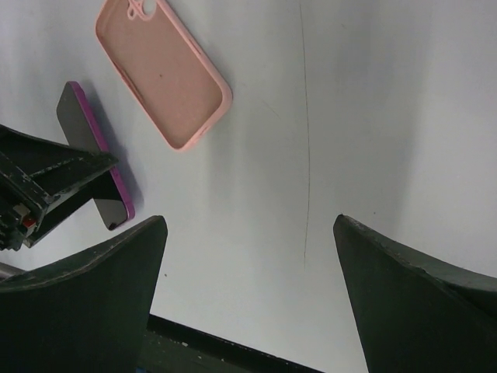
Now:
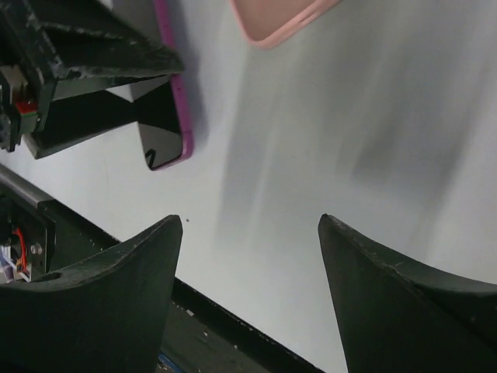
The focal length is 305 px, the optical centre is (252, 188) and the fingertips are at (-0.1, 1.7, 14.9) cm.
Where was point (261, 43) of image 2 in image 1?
[181, 150]
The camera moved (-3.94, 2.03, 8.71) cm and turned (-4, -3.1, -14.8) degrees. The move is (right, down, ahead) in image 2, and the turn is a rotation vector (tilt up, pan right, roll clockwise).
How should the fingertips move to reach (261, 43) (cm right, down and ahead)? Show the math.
In image 1: (181, 150)
Lens distortion: small
Corrected for the turn = (181, 150) rotated by (4, 3.1, 14.8) degrees = (212, 114)
Parallax in y = 114 - 43 = 71 px
Pixels from centre = 114 - 188 = -74 px
Depth = (focal length × move down - pixels from centre × move ahead) / parallax = (305 × 2.03 - (-74) × 8.71) / 71 = (619.15 - (-644.54)) / 71 = 1263.69 / 71 = 17.8 cm
Right of the camera = (x - centre x) × depth / focal length = (261 - 252) × 17.8 / 305 = 0.5 cm
Down from the camera = (y - centre y) × depth / focal length = (43 - 188) × 17.8 / 305 = -8.5 cm
From the fingertips = (right, down, depth) - fingertips = (0.5, -8.5, 17.8) - (-0.1, 1.7, 14.9) = (0.6, -10.2, 2.9) cm
Between the fingers? no
